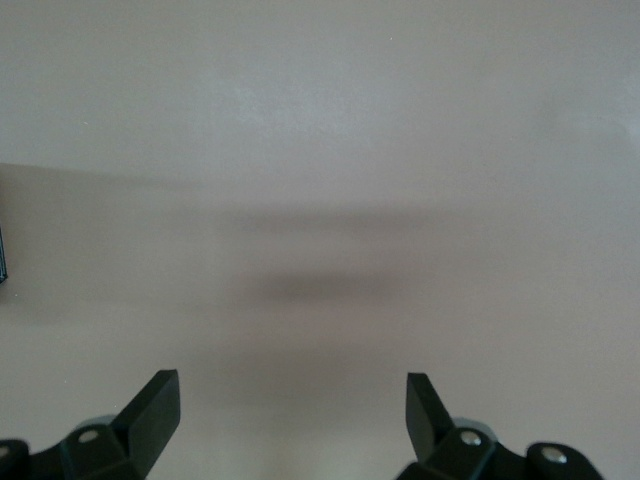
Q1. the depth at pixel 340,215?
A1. Somewhere near 51.3 centimetres.

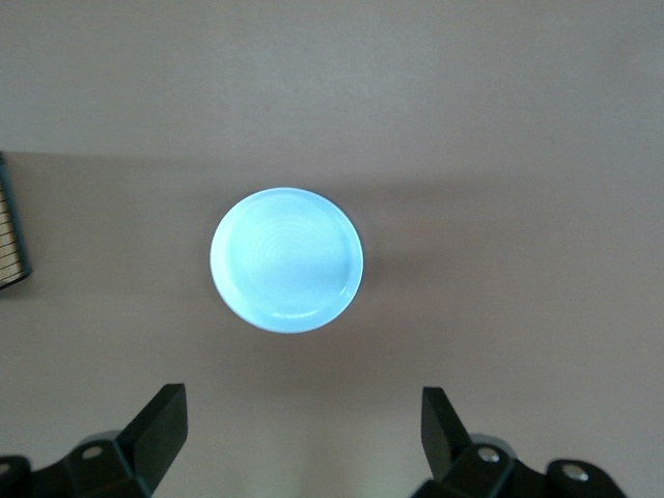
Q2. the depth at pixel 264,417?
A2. Somewhere near 57.3 centimetres.

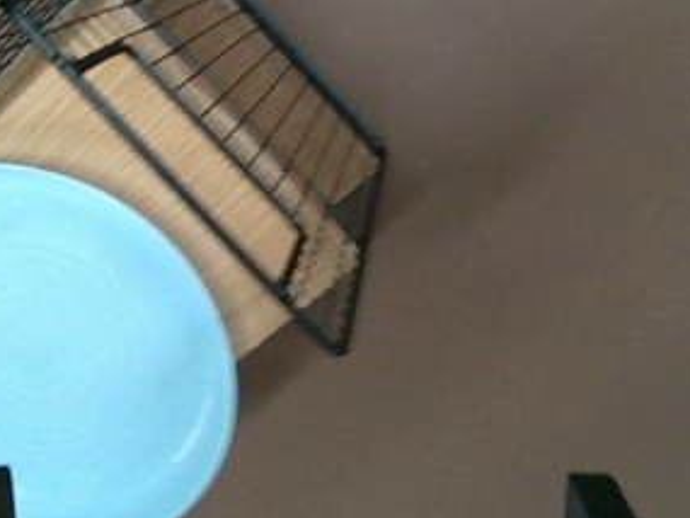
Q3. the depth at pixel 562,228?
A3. Somewhere near 54.0 centimetres.

